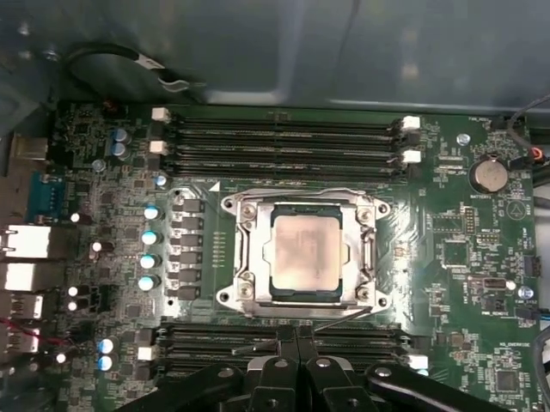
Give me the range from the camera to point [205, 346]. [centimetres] 19.6
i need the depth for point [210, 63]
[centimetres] 17.7
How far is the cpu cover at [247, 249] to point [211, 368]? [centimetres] 10.0
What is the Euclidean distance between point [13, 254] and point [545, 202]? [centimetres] 32.0
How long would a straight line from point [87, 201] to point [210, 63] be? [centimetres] 11.2
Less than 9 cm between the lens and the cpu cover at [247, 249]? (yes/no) no
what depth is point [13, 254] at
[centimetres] 17.4
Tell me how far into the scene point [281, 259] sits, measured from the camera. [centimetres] 19.7
